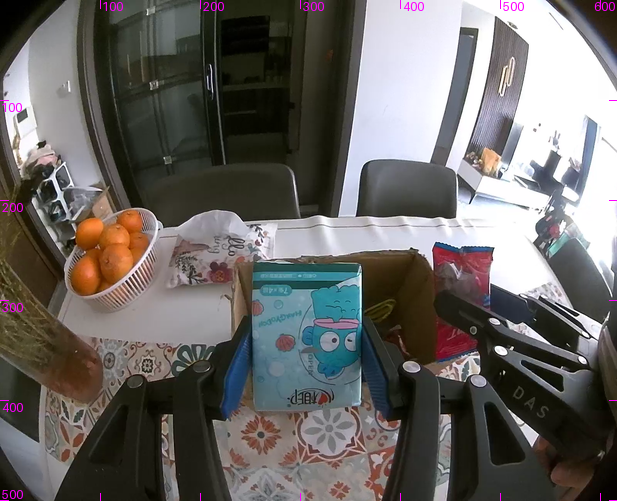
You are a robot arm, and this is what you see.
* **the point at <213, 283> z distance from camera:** 0.421 metres
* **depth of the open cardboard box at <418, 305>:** 0.296 metres
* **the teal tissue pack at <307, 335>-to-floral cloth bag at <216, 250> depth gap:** 0.293 metres
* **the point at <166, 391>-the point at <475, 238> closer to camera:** the point at <166, 391>
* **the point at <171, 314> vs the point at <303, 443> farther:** the point at <171, 314>
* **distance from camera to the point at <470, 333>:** 0.105 metres
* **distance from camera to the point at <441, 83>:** 0.920 metres
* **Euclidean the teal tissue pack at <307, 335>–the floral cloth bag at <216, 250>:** 0.336 metres
